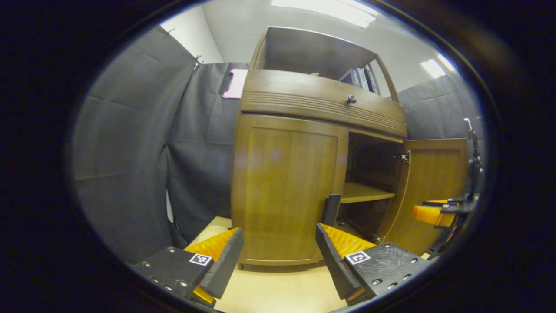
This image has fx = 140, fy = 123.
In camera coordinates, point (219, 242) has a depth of 9 cm.
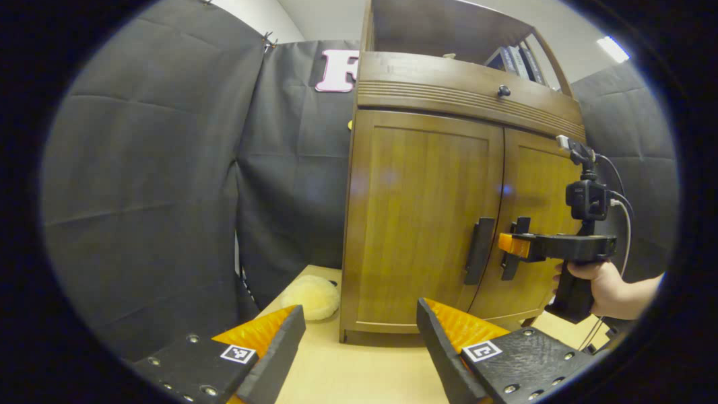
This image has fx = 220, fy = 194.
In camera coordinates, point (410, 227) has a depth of 28 cm.
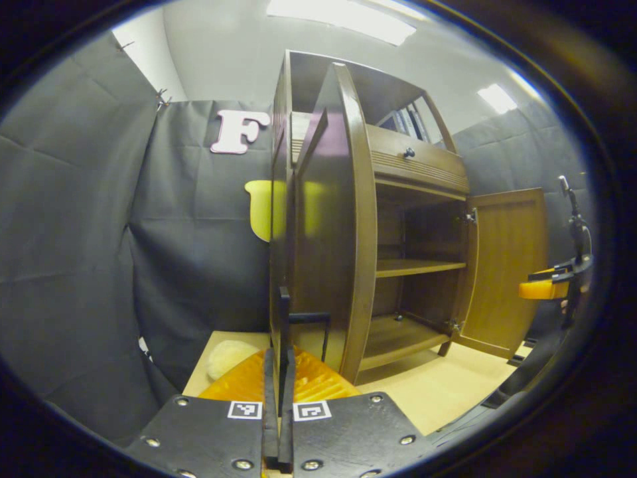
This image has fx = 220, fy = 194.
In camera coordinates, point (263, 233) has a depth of 89 cm.
